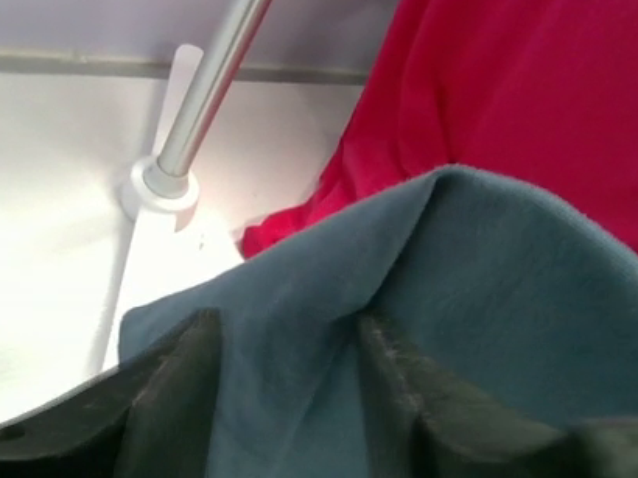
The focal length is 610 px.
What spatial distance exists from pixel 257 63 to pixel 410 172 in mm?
225

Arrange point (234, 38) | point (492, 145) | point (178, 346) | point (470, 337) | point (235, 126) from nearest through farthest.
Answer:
1. point (178, 346)
2. point (470, 337)
3. point (234, 38)
4. point (492, 145)
5. point (235, 126)

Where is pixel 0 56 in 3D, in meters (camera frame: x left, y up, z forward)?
(0.266, 0.152, 0.505)

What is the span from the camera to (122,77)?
21.85 inches

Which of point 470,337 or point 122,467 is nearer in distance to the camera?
point 122,467

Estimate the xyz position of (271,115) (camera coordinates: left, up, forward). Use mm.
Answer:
(48, 124, 616)

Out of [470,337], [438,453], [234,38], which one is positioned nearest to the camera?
[438,453]

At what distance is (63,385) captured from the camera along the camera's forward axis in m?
0.37

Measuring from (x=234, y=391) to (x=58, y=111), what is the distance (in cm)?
39.9

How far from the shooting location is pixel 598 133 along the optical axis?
41.7 cm

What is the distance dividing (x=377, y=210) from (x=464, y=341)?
37mm

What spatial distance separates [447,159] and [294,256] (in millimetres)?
412

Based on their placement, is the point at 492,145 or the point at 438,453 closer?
the point at 438,453

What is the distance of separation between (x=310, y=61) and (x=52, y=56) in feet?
0.93

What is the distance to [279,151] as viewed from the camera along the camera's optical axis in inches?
23.14

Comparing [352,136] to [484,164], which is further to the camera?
[352,136]

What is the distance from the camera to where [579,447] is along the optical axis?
34 mm

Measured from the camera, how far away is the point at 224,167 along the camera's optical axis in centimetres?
54.3

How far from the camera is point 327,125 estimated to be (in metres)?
0.65

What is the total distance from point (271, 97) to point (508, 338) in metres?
0.53

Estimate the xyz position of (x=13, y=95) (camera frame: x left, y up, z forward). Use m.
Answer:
(0.245, 0.114, 0.483)

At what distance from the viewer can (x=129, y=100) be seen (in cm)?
53.9

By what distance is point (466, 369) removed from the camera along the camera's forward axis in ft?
0.48
